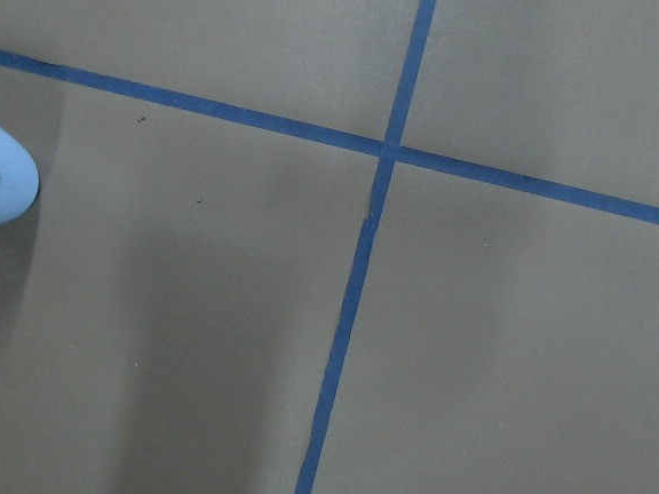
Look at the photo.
Please give distance of the spot at (415, 76) from the spot at (181, 419). Use centimetres. Just the number.
26.4
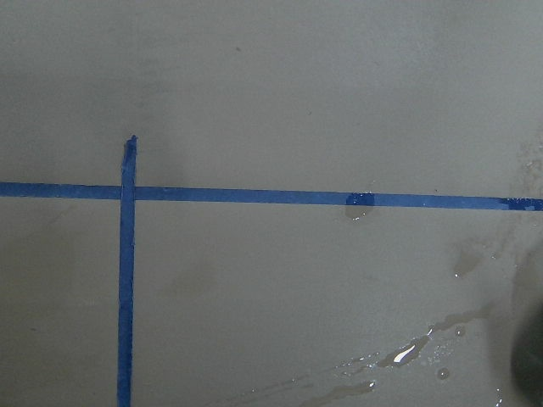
Please give distance of the spot at (355, 225) from the spot at (479, 111). Use centimetres. Just the number.
14.0
